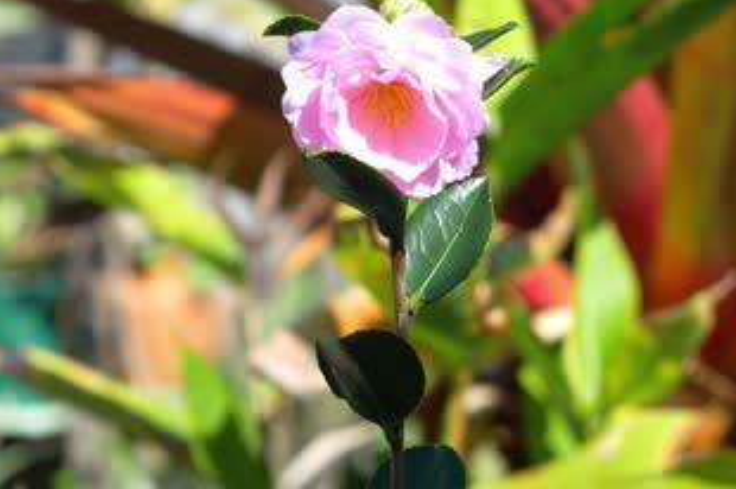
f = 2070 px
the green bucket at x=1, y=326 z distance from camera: 153 inches.
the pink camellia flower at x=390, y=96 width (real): 3 inches.
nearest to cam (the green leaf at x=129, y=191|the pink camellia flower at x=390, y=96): The pink camellia flower.
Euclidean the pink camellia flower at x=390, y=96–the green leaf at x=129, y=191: 26 inches.
